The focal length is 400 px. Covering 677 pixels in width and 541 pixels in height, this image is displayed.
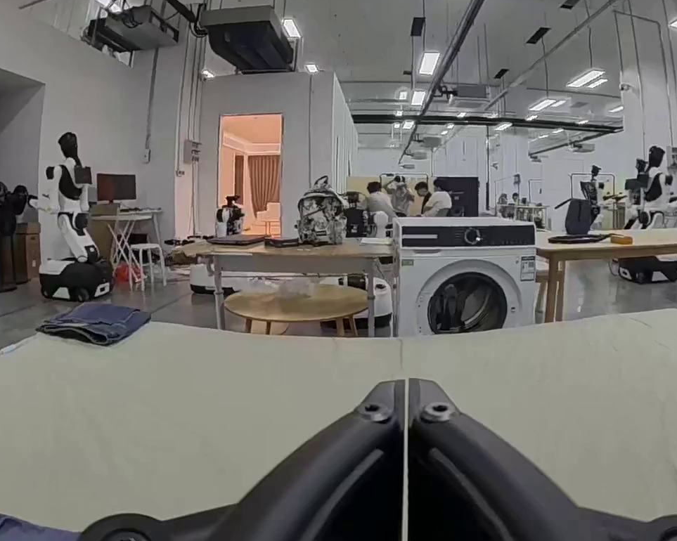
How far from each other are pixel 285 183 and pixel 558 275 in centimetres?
550.4

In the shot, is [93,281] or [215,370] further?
[93,281]

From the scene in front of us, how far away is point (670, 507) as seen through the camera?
343mm

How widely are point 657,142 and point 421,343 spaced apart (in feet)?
22.710

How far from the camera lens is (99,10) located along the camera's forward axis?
4601mm

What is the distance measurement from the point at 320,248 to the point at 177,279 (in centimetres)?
350.1

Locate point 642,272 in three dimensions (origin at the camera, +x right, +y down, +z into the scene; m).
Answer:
(3.275, 0.139, 3.522)

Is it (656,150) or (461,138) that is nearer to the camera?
(656,150)

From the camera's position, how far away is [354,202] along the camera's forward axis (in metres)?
3.116

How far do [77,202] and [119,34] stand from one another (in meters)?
3.206

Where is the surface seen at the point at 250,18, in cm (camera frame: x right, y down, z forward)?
(-132.9, -337.9, 471.0)

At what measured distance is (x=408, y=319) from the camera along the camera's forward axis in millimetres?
1686

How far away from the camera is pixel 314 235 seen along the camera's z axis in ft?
6.191

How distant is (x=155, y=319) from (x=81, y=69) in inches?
157.31

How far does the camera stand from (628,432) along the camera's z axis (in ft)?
1.734

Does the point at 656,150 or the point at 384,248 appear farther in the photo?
the point at 656,150

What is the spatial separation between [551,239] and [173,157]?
5796 mm

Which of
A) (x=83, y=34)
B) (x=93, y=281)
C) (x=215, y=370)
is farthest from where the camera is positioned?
(x=83, y=34)

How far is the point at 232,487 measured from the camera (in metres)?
0.510

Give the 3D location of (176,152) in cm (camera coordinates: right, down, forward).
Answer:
(-263.4, -178.3, 591.4)

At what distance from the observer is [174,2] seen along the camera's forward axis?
4.423 metres

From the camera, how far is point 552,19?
6919 millimetres

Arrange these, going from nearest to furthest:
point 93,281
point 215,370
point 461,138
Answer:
point 215,370 < point 93,281 < point 461,138
